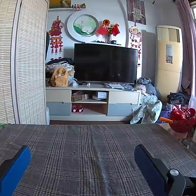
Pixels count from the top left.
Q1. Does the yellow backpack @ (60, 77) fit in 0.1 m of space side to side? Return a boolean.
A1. False

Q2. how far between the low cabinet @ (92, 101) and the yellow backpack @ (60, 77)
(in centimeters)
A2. That's roughly 54.9 cm.

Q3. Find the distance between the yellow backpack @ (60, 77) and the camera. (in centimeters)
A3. The yellow backpack @ (60, 77) sits about 163.5 cm away.

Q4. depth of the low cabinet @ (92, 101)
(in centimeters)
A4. I'd estimate 177.6 cm.

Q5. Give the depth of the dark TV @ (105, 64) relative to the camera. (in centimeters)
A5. Looks like 193.5 cm.

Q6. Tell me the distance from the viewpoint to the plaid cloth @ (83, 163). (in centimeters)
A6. 41.6 cm, roughly.

